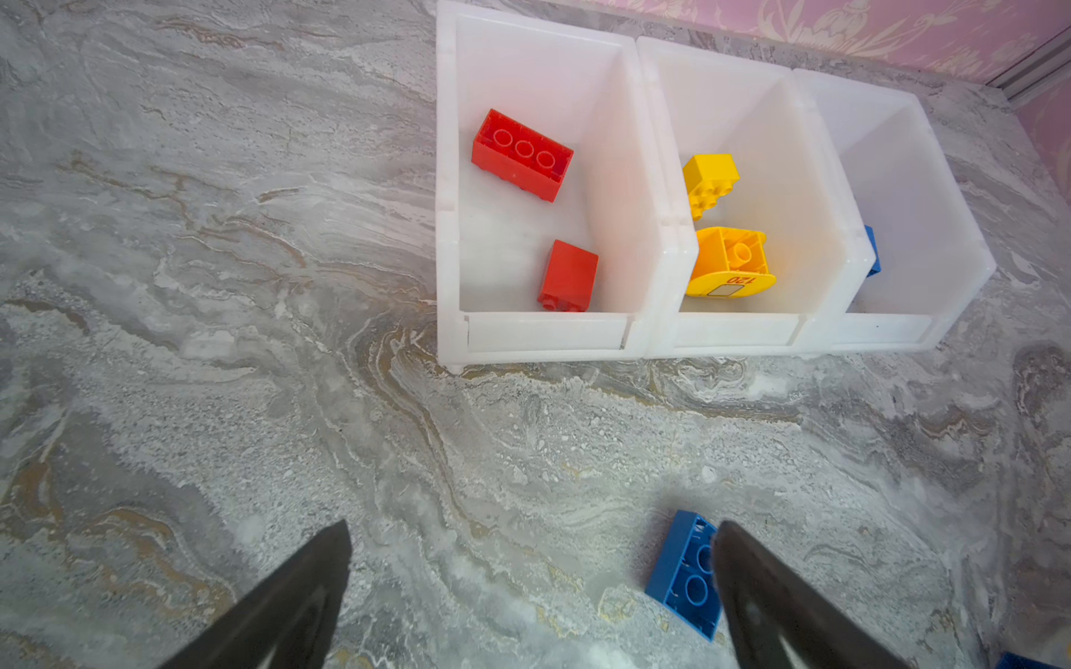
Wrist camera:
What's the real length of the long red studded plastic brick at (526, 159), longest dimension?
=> 65 millimeters
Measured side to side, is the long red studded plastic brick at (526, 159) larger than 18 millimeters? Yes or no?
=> yes
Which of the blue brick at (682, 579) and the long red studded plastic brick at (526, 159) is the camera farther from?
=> the long red studded plastic brick
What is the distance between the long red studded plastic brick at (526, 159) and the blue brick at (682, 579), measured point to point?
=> 253 millimeters
